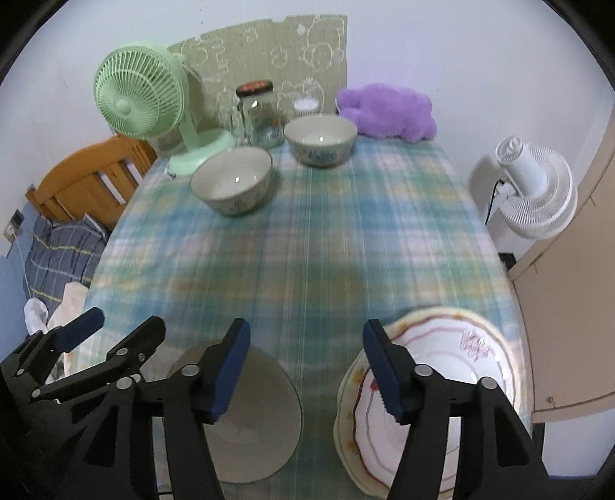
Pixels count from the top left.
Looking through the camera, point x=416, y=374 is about 7.0 centimeters away.
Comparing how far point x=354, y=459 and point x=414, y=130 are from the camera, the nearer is point x=354, y=459.
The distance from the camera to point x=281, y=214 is 34.7 centimeters.
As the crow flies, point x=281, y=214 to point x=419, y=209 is 21.5 centimeters.
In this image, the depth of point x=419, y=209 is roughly 33.6 centimeters.
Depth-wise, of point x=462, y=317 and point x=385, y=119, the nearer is point x=462, y=317.
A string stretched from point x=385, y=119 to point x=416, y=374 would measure 49.0 centimeters.
